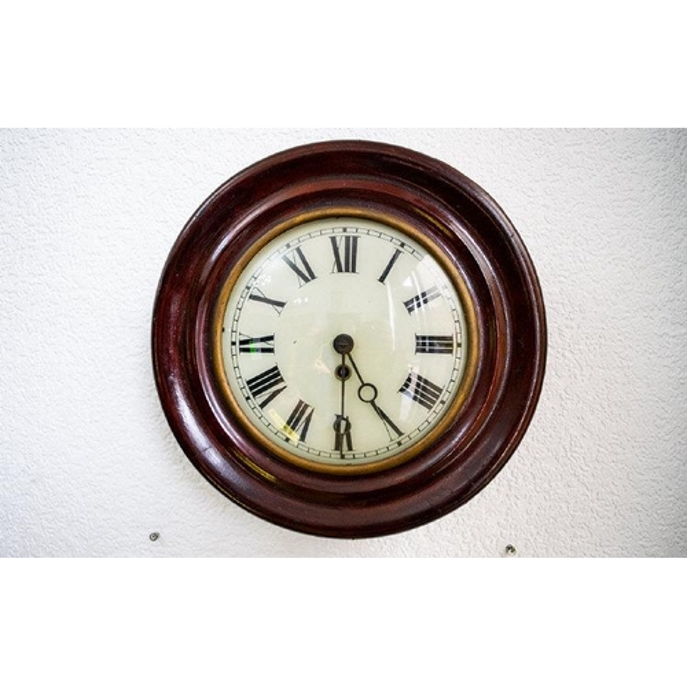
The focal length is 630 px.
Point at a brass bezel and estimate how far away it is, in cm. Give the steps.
Position in the image: (467, 341)
Endpoints: (228, 278), (467, 396)
Apparent span = sqrt((467 - 228)^2 + (396 - 278)^2) = 267 px
Actual span ≈ 22.3 cm
Distance = focal length * actual span / apparent span = 630 * 22.3 / 267 = 52.6 cm
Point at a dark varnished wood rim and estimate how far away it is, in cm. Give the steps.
Position in the image: (403, 205)
Endpoints: (351, 142), (353, 535)
Apparent span = sqrt((353 - 351)^2 + (535 - 142)^2) = 393 px
Actual span ≈ 32.8 cm
Distance = focal length * actual span / apparent span = 630 * 32.8 / 393 = 52.6 cm
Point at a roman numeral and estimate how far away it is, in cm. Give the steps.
Position in the image: (421, 390)
Endpoints: (406, 381), (437, 400)
Apparent span = sqrt((437 - 406)^2 + (400 - 381)^2) = 36 px
Actual span ≈ 3.1 cm
Distance = focal length * actual span / apparent span = 630 * 3.1 / 36 = 54.2 cm
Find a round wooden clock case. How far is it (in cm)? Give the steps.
Position in the image: (351, 237)
Endpoints: (340, 143), (359, 536)
Apparent span = sqrt((359 - 340)^2 + (536 - 143)^2) = 393 px
Actual span ≈ 33.0 cm
Distance = focal length * actual span / apparent span = 630 * 33.0 / 393 = 52.9 cm
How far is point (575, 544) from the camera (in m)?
0.56
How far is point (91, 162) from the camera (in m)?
0.58
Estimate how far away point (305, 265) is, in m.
0.53
